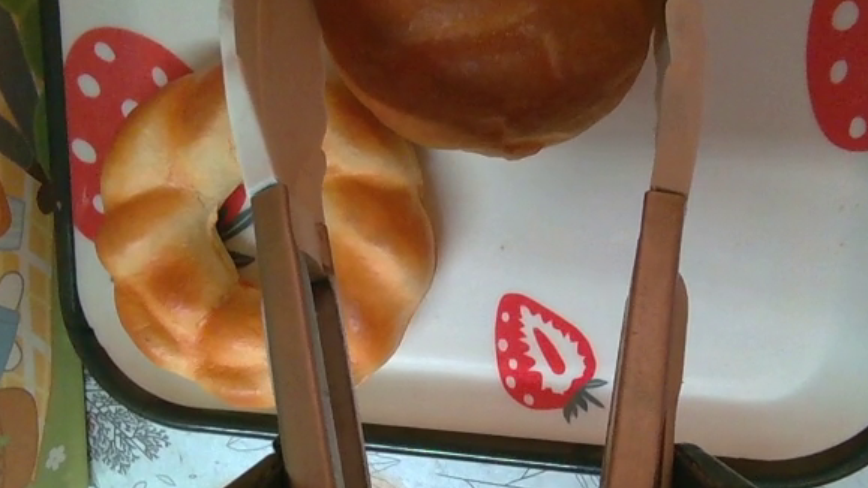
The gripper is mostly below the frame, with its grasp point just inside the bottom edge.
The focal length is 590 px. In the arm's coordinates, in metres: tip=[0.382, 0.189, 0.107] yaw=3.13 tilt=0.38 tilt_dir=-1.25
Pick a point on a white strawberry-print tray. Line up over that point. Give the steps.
White strawberry-print tray: at (813, 241)
Going straight down, the gripper lands at: (516, 348)
Offset right in the image ≈ 0.087 m
Offset up in the image ≈ 0.033 m
Image right, in the arm's axes = (cos(yaw), sin(yaw)) = (cos(3.13), sin(3.13)) = (-1.000, 0.012)
Image up, in the arm's axes = (-sin(yaw), cos(yaw)) = (-0.012, -1.000)
Move = offset right × image right + offset up × image up = 0.087 × (-1.000, 0.012) + 0.033 × (-0.012, -1.000) = (-0.087, -0.032) m
New position = tip + move = (0.382, 0.189) + (-0.087, -0.032) = (0.295, 0.157) m
Length of the move = √((-0.087)² + (-0.032)²) = 0.093 m
Lined up already (within 0.02 m)? 0.093 ≥ 0.02, so no
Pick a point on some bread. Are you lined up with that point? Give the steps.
Bread: at (189, 312)
Going straight down, the gripper lands at: (516, 348)
Offset right in the image ≈ -0.096 m
Offset up in the image ≈ 0.015 m
Image right, in the arm's axes = (cos(yaw), sin(yaw)) = (cos(3.13), sin(3.13)) = (-1.000, 0.012)
Image up, in the arm's axes = (-sin(yaw), cos(yaw)) = (-0.012, -1.000)
Move = offset right × image right + offset up × image up = -0.096 × (-1.000, 0.012) + 0.015 × (-0.012, -1.000) = (0.096, -0.016) m
New position = tip + move = (0.382, 0.189) + (0.096, -0.016) = (0.478, 0.173) m
Length of the move = √(0.096² + (-0.016)²) = 0.097 m
Lined up (within 0.02 m)? 0.097 ≥ 0.02, so no
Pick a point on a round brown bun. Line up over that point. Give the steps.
Round brown bun: at (486, 35)
Going straight down, the gripper lands at: (516, 348)
Offset right in the image ≈ -0.002 m
Offset up in the image ≈ 0.078 m
Image right, in the arm's axes = (cos(yaw), sin(yaw)) = (cos(3.13), sin(3.13)) = (-1.000, 0.012)
Image up, in the arm's axes = (-sin(yaw), cos(yaw)) = (-0.012, -1.000)
Move = offset right × image right + offset up × image up = -0.002 × (-1.000, 0.012) + 0.078 × (-0.012, -1.000) = (0.001, -0.078) m
New position = tip + move = (0.382, 0.189) + (0.001, -0.078) = (0.383, 0.111) m
Length of the move = √(0.001² + (-0.078)²) = 0.078 m
Lined up already (within 0.02 m)? 0.078 ≥ 0.02, so no
